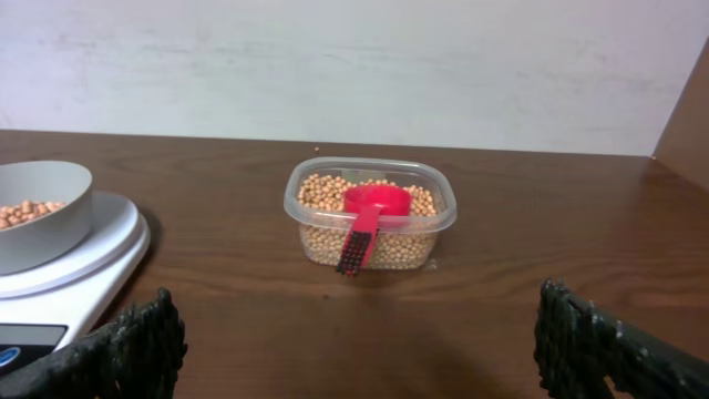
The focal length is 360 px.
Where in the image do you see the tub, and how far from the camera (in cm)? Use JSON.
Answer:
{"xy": [319, 246], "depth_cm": 33.6}

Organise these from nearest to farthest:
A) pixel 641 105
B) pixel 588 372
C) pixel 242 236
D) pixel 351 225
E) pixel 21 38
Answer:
pixel 588 372, pixel 351 225, pixel 242 236, pixel 21 38, pixel 641 105

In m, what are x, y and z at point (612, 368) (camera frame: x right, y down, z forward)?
(0.047, 0.031, 0.064)

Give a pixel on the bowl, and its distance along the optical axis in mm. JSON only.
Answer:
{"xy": [44, 235], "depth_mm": 268}

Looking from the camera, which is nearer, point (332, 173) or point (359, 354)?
point (359, 354)

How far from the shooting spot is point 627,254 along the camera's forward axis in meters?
0.399

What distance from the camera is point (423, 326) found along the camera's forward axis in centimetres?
30.0

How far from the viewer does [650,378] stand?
0.058 metres

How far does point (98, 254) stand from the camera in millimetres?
301

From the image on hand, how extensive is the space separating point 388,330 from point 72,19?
602mm

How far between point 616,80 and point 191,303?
69.1cm

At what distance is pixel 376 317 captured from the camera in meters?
0.306

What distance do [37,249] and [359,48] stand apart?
45.4 cm

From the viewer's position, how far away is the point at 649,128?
0.624 meters

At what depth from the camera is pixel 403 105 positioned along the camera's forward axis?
589 millimetres

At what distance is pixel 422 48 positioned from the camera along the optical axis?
544mm

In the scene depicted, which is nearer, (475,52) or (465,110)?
(475,52)

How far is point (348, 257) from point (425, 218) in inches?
3.69

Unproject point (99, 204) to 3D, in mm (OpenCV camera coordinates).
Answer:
(-254, 7, 360)
